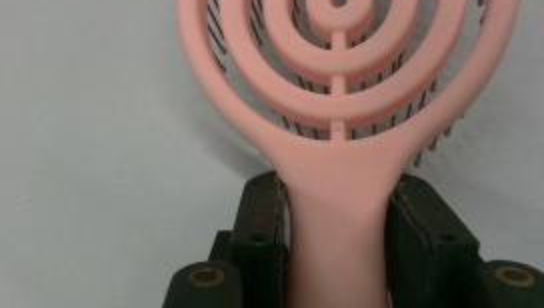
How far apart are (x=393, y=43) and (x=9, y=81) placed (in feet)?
0.390

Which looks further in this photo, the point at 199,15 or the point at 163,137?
the point at 163,137

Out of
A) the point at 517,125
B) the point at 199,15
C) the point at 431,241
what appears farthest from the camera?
the point at 517,125

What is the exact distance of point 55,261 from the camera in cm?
11.9

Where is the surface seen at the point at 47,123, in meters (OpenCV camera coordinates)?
(-0.067, -0.009, 0.133)

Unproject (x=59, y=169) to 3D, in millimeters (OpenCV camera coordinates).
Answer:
(-61, 4, 128)

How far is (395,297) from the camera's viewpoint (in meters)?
0.079

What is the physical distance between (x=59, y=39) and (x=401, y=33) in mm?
110

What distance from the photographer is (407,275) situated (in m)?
0.073

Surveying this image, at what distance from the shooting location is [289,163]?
0.270 feet

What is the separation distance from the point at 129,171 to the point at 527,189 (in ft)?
0.349

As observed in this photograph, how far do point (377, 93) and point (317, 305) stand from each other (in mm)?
41

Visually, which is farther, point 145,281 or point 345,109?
point 145,281

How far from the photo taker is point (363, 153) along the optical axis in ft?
0.267

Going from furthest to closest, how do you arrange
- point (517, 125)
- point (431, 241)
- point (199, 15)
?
point (517, 125) → point (199, 15) → point (431, 241)

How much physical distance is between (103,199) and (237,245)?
6.8cm

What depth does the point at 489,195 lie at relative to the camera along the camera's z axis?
0.353 feet

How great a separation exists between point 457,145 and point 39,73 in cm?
12.5

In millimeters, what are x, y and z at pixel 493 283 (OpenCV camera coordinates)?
(32, 19, 60)

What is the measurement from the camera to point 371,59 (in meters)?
0.082

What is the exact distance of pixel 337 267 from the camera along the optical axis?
7.8 centimetres

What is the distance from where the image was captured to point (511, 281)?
2.39 inches

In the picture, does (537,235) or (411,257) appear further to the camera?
(537,235)
